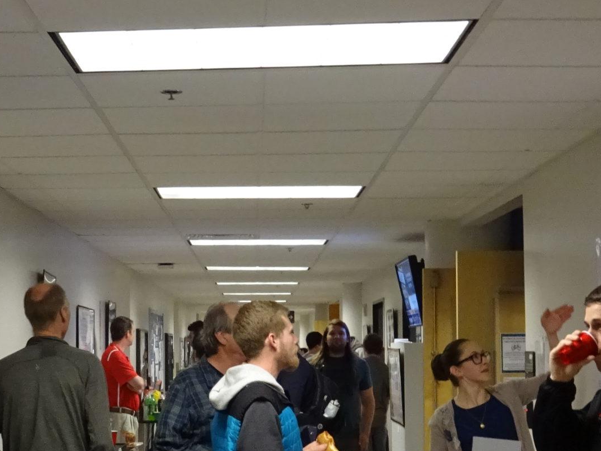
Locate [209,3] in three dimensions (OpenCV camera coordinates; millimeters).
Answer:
(-234, -566, 2695)

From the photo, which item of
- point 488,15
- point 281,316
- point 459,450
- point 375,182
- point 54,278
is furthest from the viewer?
point 54,278

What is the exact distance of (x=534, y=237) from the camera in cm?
550

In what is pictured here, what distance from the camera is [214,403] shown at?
3355 mm

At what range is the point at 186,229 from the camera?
313 inches

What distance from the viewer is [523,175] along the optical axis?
18.6 ft

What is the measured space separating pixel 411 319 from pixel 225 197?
2.33 metres

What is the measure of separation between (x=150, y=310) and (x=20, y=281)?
27.7 ft

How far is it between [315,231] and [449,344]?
11.6 feet

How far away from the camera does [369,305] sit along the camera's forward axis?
1338cm

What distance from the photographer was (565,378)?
117 inches

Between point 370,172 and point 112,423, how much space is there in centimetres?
233

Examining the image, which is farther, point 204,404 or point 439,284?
point 439,284

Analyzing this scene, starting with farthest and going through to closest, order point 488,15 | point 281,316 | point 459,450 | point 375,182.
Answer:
1. point 375,182
2. point 459,450
3. point 281,316
4. point 488,15

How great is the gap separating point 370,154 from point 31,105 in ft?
5.74

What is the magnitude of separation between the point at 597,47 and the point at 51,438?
2183 millimetres

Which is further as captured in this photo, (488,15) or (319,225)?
(319,225)

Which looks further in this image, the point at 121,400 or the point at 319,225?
the point at 319,225

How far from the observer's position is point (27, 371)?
3621mm

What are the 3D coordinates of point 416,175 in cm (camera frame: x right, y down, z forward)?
(60, -26, 556)

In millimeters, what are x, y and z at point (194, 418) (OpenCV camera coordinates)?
(-416, 754, 4023)

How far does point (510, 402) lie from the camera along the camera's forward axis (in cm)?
443

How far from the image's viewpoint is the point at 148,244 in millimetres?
9084
